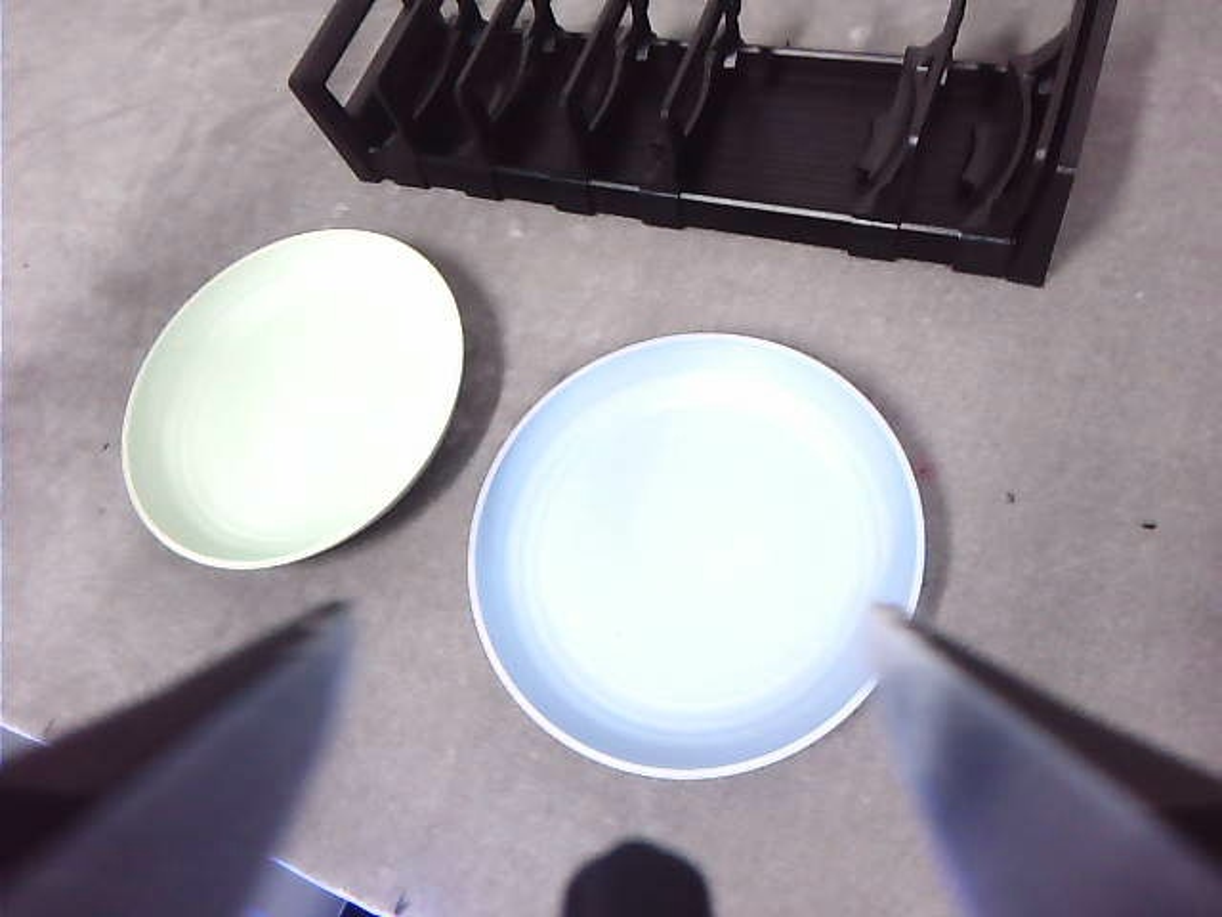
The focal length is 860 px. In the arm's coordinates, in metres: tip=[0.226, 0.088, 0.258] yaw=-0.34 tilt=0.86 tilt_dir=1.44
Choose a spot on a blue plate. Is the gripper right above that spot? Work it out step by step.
Blue plate: at (697, 543)
Where the gripper would land: (759, 792)
Offset right in the picture ≈ -0.021 m
Offset up in the picture ≈ 0.107 m
Picture right, in the arm's axes = (cos(yaw), sin(yaw)) = (cos(-0.34), sin(-0.34)) = (0.943, -0.333)
Picture up, in the arm's axes = (-sin(yaw), cos(yaw)) = (0.333, 0.943)
Move = offset right · picture right + offset up · picture up = -0.021 · (0.943, -0.333) + 0.107 · (0.333, 0.943) = (0.016, 0.108) m
Target = tip + move = (0.226, 0.088) + (0.016, 0.108) = (0.242, 0.196) m
Distance to move = √(0.016² + 0.108²) = 0.109 m
Lined up (within 0.02 m)? 0.109 ≥ 0.02, so no
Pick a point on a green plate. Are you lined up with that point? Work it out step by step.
Green plate: at (291, 392)
Where the gripper would land: (759, 792)
Offset right in the picture ≈ -0.251 m
Offset up in the picture ≈ 0.216 m
Picture right, in the arm's axes = (cos(yaw), sin(yaw)) = (cos(-0.34), sin(-0.34)) = (0.943, -0.333)
Picture up, in the arm's axes = (-sin(yaw), cos(yaw)) = (0.333, 0.943)
Move = offset right · picture right + offset up · picture up = -0.251 · (0.943, -0.333) + 0.216 · (0.333, 0.943) = (-0.165, 0.287) m
Target = tip + move = (0.226, 0.088) + (-0.165, 0.287) = (0.061, 0.375) m
Distance to move = √((-0.165)² + 0.287²) = 0.331 m
Lined up (within 0.02 m)? 0.331 ≥ 0.02, so no
